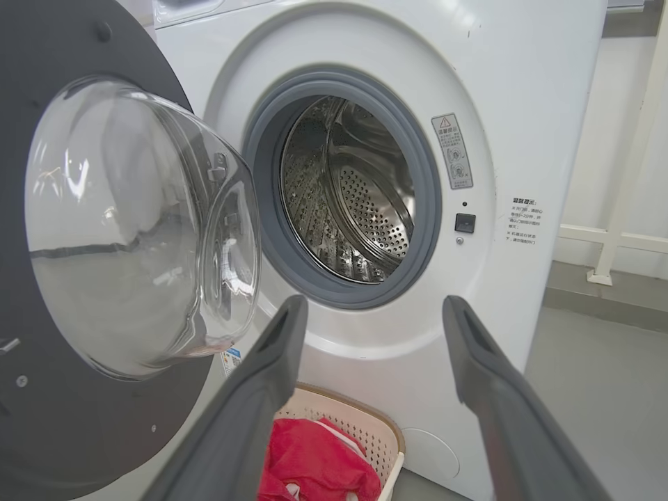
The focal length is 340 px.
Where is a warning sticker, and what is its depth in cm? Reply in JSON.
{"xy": [452, 151], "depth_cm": 37.4}
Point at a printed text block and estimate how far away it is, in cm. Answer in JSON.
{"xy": [524, 211], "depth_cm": 34.2}
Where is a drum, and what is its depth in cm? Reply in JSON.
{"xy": [351, 202], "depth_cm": 83.3}
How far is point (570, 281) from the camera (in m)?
1.04
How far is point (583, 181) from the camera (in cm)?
102.8
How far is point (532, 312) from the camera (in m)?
0.37
